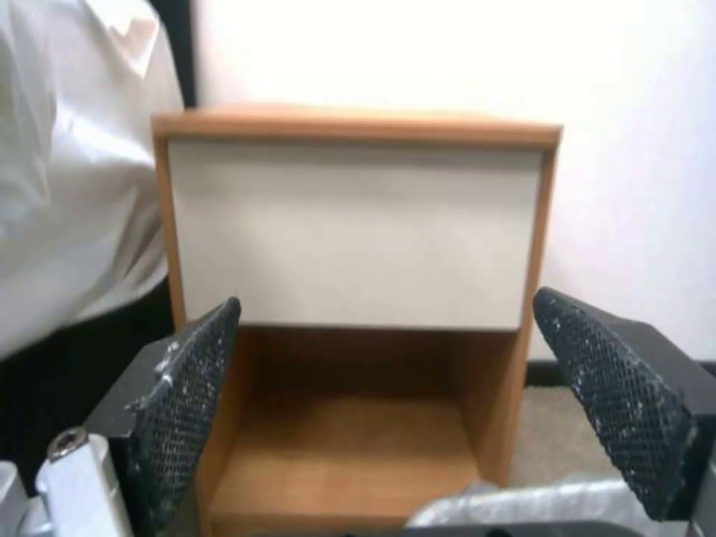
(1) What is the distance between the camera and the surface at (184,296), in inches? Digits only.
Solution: 15.4
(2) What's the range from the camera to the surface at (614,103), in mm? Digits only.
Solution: 652
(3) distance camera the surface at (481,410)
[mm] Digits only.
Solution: 539
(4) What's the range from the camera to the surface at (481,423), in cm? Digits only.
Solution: 53.8
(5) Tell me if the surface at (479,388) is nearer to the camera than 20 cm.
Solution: no
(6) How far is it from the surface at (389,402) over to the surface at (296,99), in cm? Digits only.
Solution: 43.9
